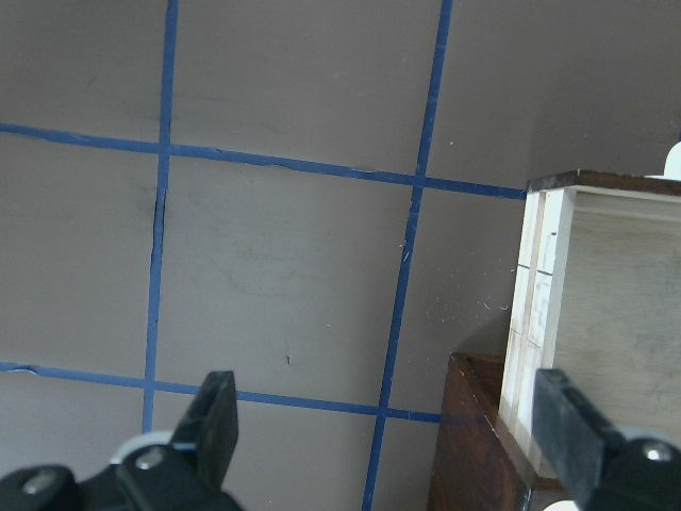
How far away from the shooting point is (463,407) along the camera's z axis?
43.4cm

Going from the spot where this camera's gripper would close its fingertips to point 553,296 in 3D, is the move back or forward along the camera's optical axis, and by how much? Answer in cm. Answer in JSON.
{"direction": "forward", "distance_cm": 16.1}

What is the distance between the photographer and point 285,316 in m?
0.492

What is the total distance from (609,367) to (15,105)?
55.4 centimetres

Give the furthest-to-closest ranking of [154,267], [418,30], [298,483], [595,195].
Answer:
[298,483], [154,267], [418,30], [595,195]

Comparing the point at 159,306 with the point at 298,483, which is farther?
the point at 298,483

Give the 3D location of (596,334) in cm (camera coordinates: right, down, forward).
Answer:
(18.5, 6.0, 37.2)

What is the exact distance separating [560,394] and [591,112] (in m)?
0.412

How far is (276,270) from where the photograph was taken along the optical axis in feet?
1.588

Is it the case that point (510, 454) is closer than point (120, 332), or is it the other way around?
point (510, 454)

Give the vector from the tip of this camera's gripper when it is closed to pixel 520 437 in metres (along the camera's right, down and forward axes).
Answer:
(0.105, 0.086, 0.178)

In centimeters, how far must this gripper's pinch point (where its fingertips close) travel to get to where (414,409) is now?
37.7

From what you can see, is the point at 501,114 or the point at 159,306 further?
the point at 159,306

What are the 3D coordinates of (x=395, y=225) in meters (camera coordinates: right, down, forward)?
(0.044, -0.028, 0.477)

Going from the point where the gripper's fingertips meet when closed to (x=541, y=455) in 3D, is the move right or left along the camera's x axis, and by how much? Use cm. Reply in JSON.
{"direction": "right", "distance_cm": 11.3}

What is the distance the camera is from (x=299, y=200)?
472 mm

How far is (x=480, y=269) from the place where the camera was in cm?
48.5

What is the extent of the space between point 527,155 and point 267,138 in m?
0.243

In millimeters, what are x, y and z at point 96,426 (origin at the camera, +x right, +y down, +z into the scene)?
(-261, 178, 512)

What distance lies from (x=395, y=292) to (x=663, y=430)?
9.62 inches

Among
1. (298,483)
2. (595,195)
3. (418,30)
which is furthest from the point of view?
(298,483)

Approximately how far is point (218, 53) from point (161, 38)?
0.052 meters

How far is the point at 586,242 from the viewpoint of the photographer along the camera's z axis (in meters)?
0.369

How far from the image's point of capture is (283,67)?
0.450 meters

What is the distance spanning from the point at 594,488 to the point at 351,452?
474 mm

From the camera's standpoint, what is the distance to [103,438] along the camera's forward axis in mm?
515

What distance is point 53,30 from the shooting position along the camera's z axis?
44.2 cm
